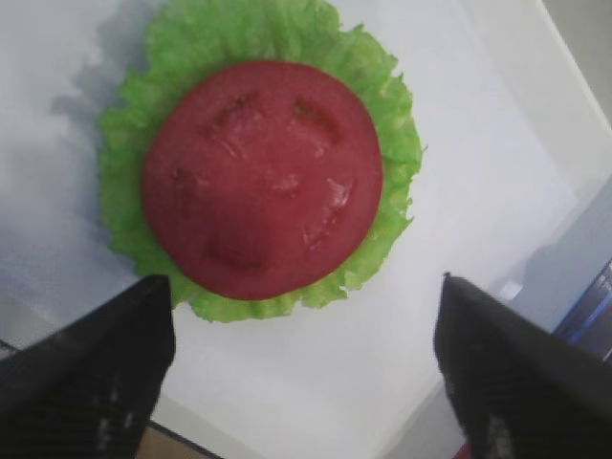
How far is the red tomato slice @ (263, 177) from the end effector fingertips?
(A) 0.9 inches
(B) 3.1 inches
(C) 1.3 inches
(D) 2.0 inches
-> D
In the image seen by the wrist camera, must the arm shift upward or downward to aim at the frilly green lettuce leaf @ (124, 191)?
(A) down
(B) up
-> B
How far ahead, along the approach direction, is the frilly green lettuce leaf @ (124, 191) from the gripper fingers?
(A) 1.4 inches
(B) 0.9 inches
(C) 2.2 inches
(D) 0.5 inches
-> A
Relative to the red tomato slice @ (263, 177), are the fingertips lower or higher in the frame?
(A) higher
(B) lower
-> B
